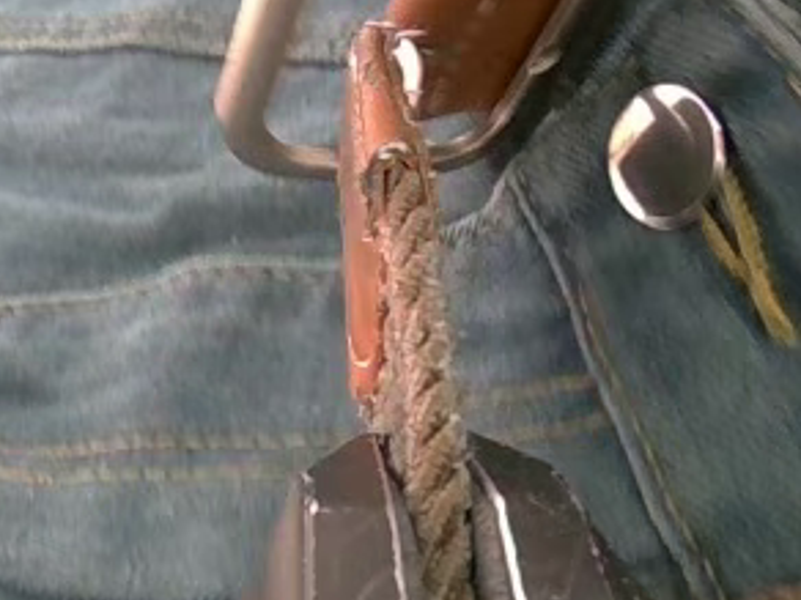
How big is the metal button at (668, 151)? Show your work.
Actual span ≈ 1.6 cm
Endpoints: (628, 215), (702, 100)
Span in the image = √((702 - 628)² + (215 - 100)²) = 137 px
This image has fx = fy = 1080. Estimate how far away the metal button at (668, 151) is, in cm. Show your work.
Depth = focal length · actual span / span in the image = 1080 · 1.6 / 137 = 12.6 cm
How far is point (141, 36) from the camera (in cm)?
24.2
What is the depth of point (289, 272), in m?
0.174
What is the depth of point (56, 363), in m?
0.184
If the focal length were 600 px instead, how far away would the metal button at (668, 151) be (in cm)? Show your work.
Depth = focal length · actual span / span in the image = 600 · 1.6 / 137 = 7.0 cm
